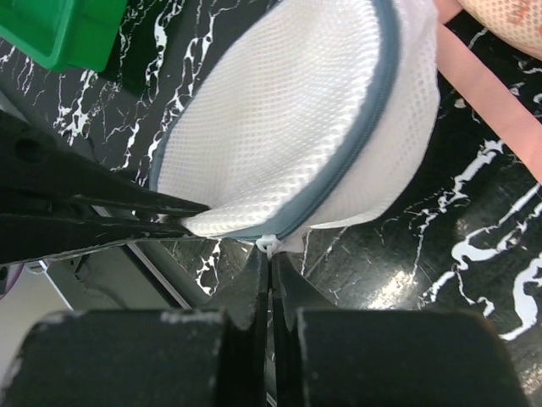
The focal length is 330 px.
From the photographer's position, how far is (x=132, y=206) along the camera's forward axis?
13.3 centimetres

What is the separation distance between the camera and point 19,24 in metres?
0.408

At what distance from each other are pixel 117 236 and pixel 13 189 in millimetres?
38

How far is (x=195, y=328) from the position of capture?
1.48 inches

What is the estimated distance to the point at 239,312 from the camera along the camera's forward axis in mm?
74

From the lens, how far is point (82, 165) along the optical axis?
0.389 ft

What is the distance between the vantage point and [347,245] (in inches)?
10.29

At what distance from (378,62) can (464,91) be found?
0.405 ft

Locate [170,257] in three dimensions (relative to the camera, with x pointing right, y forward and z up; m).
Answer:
(-0.109, 0.348, -0.053)

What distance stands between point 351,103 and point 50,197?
0.116 m

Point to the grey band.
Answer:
(339, 162)

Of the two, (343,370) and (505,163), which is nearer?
(343,370)

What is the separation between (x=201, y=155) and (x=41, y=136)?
86mm

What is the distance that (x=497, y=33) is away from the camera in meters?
0.196

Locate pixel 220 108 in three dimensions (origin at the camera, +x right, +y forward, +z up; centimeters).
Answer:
(-3.2, 19.6, 5.8)

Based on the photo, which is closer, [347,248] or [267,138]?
[267,138]

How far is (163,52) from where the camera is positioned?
0.338 m

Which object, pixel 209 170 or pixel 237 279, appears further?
pixel 209 170
